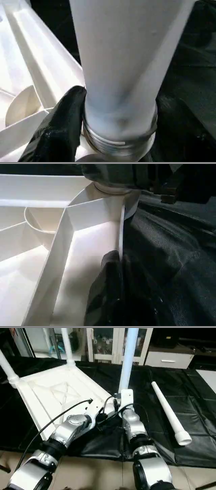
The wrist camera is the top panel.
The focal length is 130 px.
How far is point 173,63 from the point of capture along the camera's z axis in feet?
0.606

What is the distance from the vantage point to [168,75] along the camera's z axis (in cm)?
16.9
